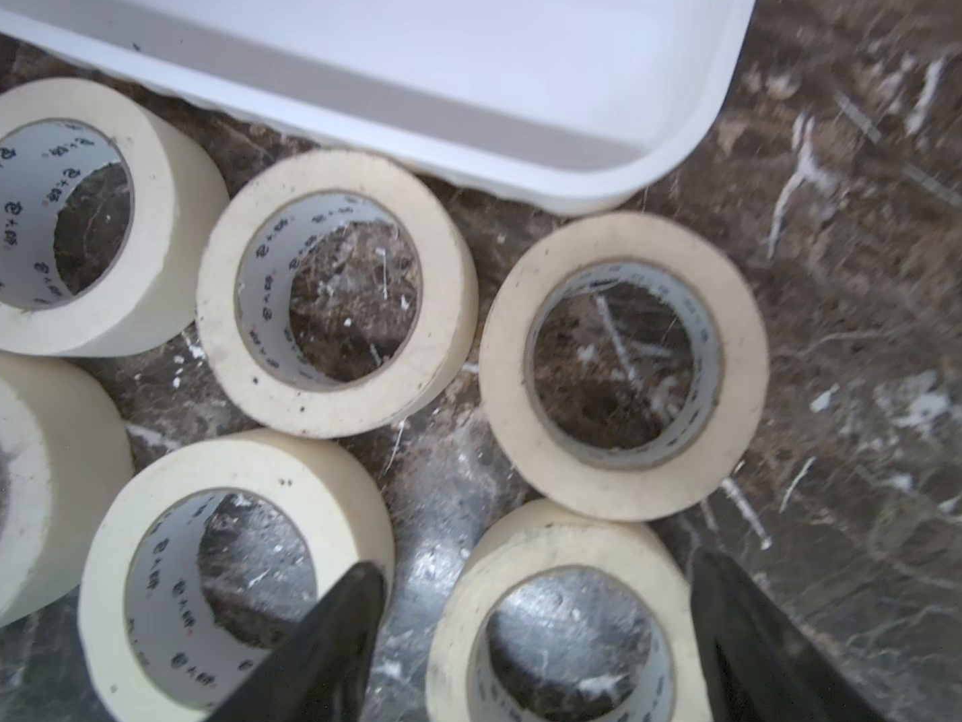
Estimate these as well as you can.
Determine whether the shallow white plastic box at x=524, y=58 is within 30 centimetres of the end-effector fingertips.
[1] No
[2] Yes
2
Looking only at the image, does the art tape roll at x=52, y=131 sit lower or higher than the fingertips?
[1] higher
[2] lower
1
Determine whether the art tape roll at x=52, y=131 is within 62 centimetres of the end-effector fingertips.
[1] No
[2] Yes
2
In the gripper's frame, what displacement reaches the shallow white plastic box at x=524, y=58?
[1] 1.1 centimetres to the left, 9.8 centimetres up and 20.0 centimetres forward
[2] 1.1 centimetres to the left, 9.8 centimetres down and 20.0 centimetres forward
1
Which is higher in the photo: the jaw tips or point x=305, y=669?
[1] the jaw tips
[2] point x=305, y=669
1
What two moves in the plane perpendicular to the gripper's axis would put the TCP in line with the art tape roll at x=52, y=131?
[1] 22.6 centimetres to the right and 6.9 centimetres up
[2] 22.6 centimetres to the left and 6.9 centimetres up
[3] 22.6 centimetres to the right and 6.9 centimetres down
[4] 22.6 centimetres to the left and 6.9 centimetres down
2
